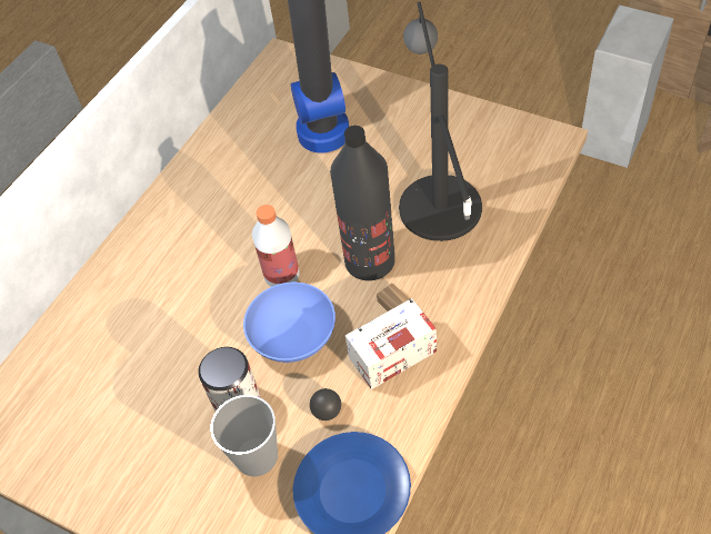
Quick one: depth of the block located at (391, 297)?
A. 5.4 metres
B. 0.8 metres
C. 1.5 metres
D. 2.8 metres
-> C
How far is the block located at (391, 297) from point (307, 463)?
A. 0.3 metres
B. 0.2 metres
-> A
Need depth of the box located at (391, 343) from the camera.
A. 4.9 metres
B. 3.2 metres
C. 2.1 metres
D. 1.3 metres
-> D
Tell me how far into the scene the ball located at (418, 36) sits, measured from the camera.
A. 1.4 metres
B. 2.5 metres
-> A
